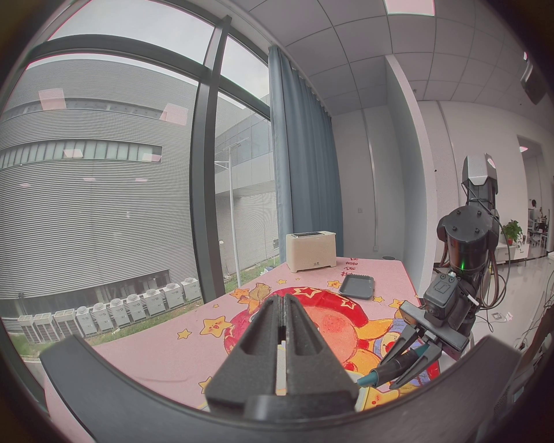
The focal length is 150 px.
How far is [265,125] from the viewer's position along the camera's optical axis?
1.28 meters

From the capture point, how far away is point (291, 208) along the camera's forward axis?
1.16 meters

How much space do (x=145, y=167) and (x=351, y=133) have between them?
3129 mm

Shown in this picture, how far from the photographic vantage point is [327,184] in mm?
2014

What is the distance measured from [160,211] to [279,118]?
1.10 meters

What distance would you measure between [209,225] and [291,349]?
0.77m

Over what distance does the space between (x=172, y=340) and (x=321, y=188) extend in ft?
6.20

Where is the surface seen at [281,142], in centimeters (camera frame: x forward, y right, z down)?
(111.1, 2.5, -62.1)

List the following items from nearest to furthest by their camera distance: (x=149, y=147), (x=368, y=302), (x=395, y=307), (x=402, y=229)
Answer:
(x=395, y=307), (x=368, y=302), (x=149, y=147), (x=402, y=229)

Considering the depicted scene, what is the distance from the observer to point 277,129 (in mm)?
1125

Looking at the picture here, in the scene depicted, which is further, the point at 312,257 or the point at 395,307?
the point at 312,257

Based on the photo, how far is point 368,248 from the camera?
2.56m

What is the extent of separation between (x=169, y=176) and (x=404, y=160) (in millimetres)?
2794

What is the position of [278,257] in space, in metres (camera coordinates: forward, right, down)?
(1.283, 0.000, 0.319)

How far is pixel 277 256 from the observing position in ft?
4.32

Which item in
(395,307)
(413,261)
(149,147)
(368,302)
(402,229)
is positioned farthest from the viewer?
(402,229)

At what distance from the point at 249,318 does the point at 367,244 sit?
9.265ft

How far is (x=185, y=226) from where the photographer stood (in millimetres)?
767

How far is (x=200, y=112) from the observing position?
28.13 inches

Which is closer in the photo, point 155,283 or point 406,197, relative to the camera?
point 155,283

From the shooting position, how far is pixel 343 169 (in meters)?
2.65

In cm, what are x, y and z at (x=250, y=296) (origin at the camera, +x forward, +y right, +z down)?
(47.5, -9.5, 25.6)

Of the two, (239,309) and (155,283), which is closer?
(239,309)
